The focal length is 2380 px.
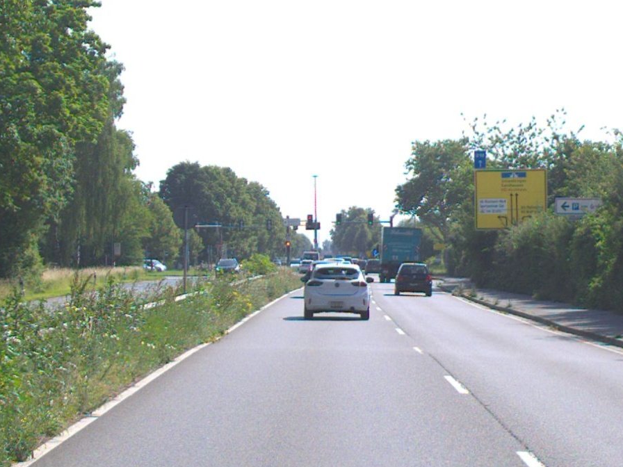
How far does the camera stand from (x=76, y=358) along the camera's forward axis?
23225 mm

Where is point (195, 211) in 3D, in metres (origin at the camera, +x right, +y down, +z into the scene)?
(-2.64, -0.49, 54.31)

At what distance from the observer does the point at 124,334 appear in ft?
91.3

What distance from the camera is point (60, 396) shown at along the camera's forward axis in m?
20.2

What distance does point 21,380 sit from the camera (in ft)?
60.6

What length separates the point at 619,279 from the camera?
70.7 m

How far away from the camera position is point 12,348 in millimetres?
19888

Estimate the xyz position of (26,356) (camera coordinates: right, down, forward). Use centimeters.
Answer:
(-228, 98, 1909)

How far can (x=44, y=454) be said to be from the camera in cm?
1744

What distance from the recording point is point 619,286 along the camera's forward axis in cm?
7094

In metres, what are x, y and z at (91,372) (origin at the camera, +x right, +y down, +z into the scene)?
(-2.12, 1.33, 22.98)

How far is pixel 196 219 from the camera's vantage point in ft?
178
